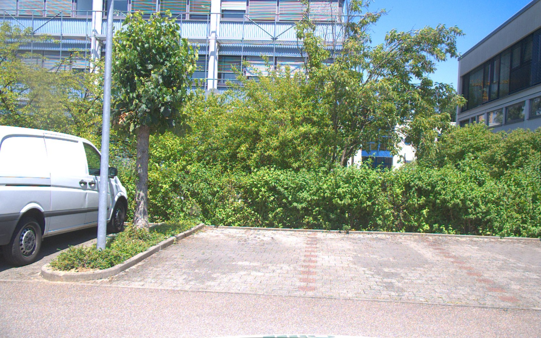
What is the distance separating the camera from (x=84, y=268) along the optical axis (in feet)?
18.9

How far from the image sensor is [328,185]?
403 inches

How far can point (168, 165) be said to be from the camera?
40.2 feet

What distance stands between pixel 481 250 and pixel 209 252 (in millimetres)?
4967

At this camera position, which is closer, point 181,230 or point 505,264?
point 505,264

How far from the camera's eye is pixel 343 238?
9441 millimetres

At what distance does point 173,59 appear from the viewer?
7543 mm

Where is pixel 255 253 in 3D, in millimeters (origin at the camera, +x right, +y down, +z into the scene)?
(-314, 1382, 7541)

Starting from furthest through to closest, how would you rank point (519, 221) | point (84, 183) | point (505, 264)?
1. point (519, 221)
2. point (84, 183)
3. point (505, 264)

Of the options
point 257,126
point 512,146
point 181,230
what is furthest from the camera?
point 512,146

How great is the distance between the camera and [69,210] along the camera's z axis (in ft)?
24.3

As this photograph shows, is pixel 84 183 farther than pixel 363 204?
No

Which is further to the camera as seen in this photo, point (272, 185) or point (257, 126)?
point (257, 126)

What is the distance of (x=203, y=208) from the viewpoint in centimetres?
1101

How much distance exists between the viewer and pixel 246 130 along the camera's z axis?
43.0 feet

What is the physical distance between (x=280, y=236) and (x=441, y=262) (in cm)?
349

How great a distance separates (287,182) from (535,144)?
1115 centimetres

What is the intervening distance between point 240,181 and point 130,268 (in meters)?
4.91

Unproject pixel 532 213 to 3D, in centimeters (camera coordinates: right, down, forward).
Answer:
(580, 102, 1022)

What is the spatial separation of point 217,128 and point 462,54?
7.35 m

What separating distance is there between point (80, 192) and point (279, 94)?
575 cm

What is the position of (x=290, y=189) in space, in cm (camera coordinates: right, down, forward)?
(37, 52, 1052)

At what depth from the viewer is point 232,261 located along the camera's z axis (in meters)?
6.86
